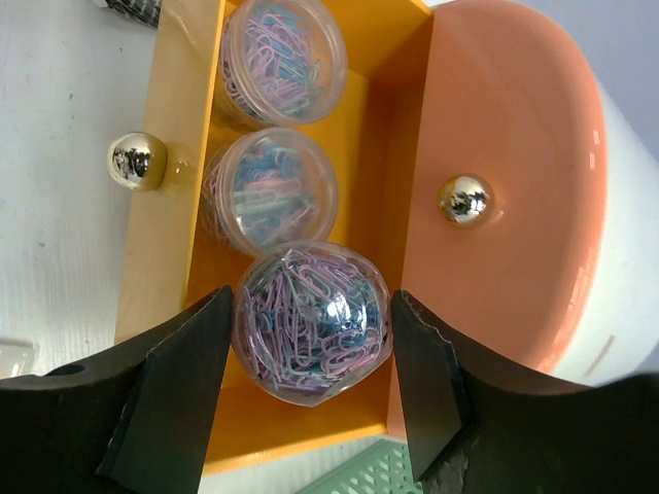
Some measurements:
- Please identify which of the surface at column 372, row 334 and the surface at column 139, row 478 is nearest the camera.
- the surface at column 139, row 478
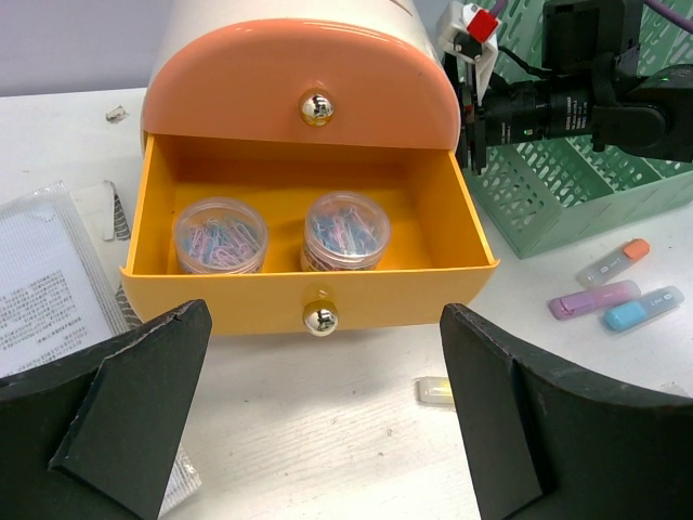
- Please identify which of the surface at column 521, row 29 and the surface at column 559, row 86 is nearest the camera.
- the surface at column 559, row 86
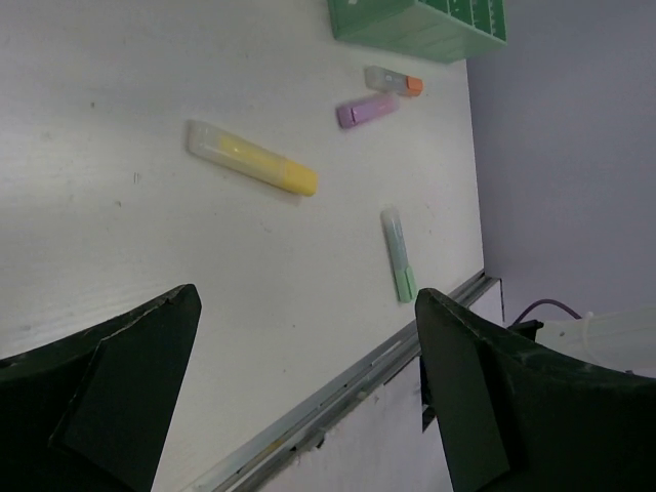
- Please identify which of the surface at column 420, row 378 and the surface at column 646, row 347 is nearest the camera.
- the surface at column 646, row 347
